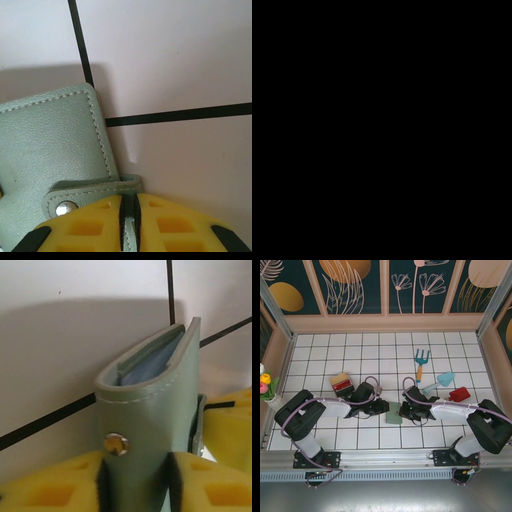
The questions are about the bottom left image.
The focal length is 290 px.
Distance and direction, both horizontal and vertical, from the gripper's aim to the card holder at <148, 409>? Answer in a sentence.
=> You point straight at the card holder at <148, 409> after moving 2 mm right and 28 mm up.
